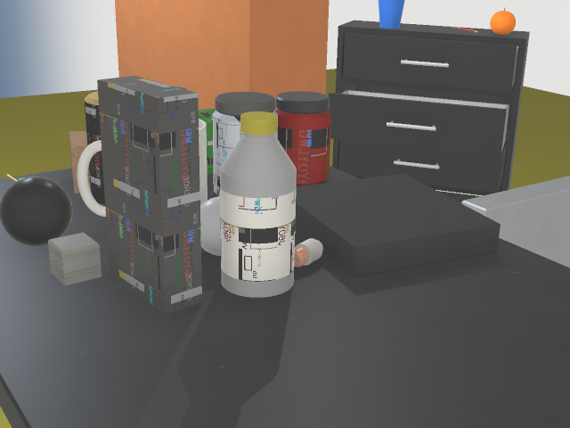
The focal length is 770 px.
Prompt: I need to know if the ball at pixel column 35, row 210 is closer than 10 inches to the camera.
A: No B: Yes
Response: A: No

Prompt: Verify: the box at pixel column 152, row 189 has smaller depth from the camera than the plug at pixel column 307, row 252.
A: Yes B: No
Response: A: Yes

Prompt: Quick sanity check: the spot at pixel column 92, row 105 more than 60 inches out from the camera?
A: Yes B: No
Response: B: No

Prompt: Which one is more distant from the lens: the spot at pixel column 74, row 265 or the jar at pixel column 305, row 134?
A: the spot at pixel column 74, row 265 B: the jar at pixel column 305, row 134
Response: B: the jar at pixel column 305, row 134

